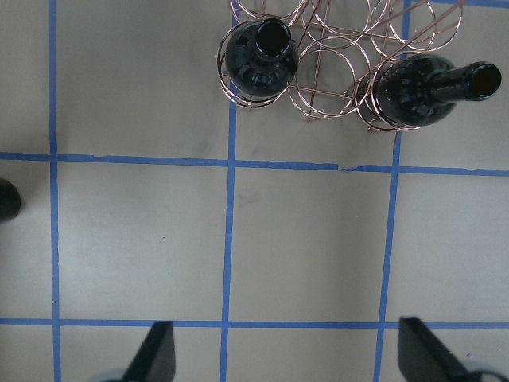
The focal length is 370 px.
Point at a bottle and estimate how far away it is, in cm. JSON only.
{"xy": [260, 39], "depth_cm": 26.0}
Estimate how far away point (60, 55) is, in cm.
49.5
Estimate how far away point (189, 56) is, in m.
0.506
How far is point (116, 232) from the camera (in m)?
0.525
